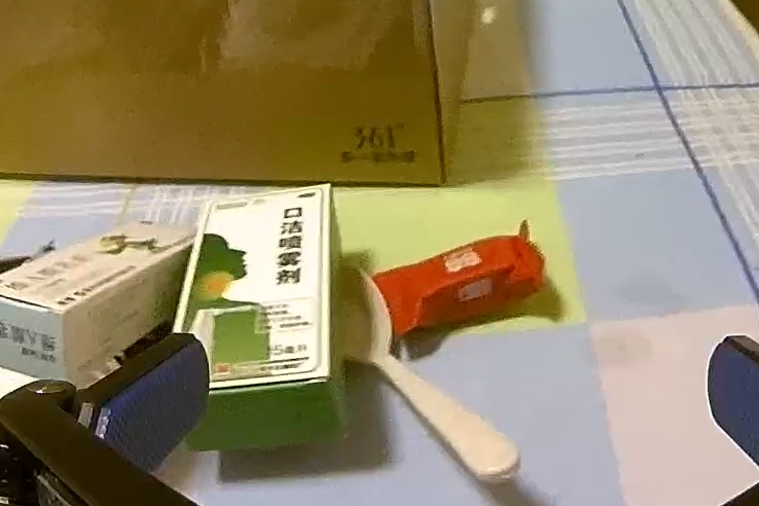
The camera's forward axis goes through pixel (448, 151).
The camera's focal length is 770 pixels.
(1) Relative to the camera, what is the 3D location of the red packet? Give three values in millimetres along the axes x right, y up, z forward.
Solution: (0, -48, 287)
